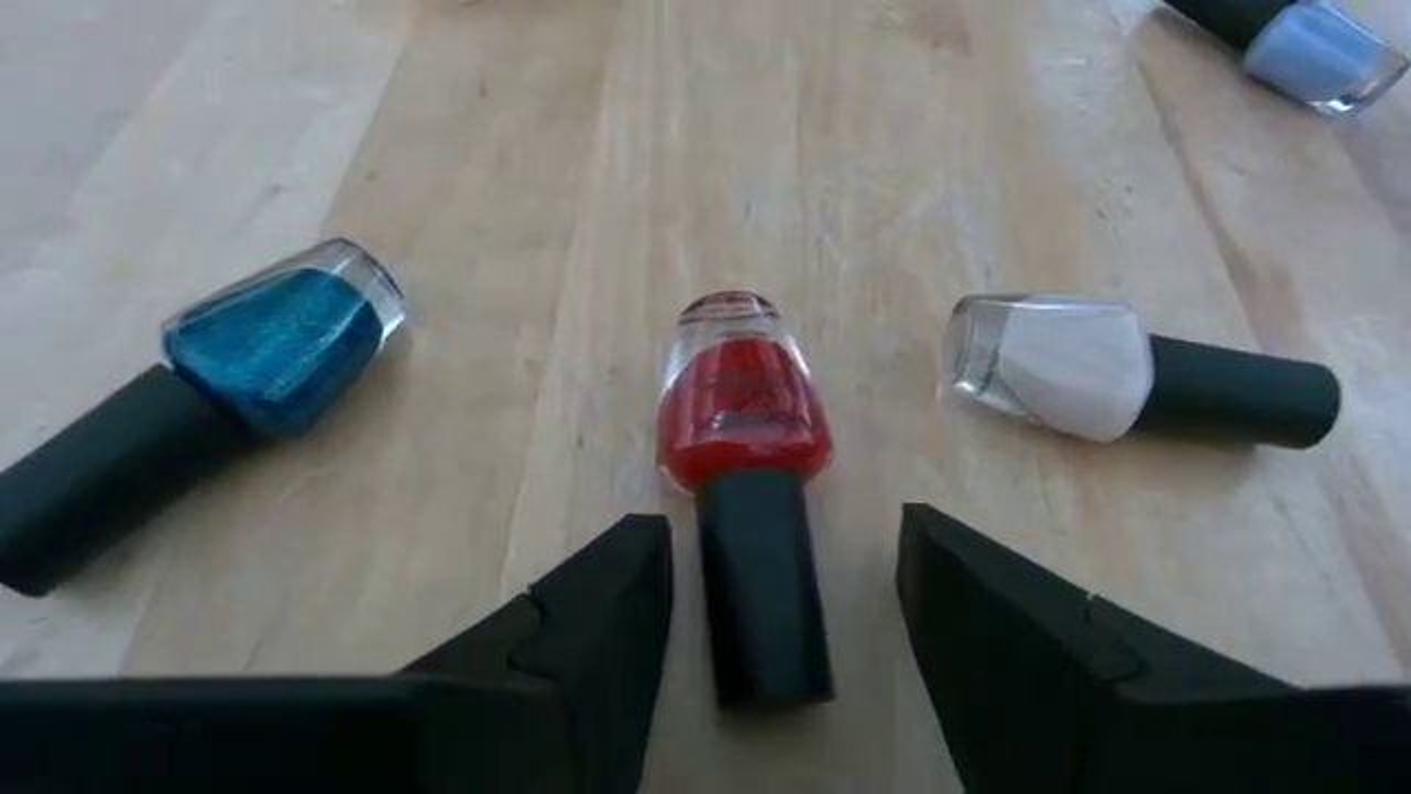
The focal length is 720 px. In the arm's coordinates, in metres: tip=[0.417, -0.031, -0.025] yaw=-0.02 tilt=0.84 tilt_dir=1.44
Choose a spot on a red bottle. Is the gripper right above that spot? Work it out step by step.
Red bottle: pixel (746, 420)
Where the gripper would land: (777, 528)
Gap right in the picture ~ -0.006 m
Gap up in the picture ~ 0.012 m
Picture right, in the arm's axes = (cos(yaw), sin(yaw)) = (cos(-0.02), sin(-0.02)) = (1.000, -0.020)
Picture up, in the arm's axes = (-sin(yaw), cos(yaw)) = (0.020, 1.000)
Move = gap right * picture right + gap up * picture up = -0.006 * (1.000, -0.020) + 0.012 * (0.020, 1.000) = (-0.006, 0.012) m
New position = tip + move = (0.417, -0.031) + (-0.006, 0.012) = (0.411, -0.019) m
Distance to move = sqrt((-0.006)**2 + 0.012**2) = 0.013 m
Lined up (within 0.02 m)? 0.013 < 0.02, so yes
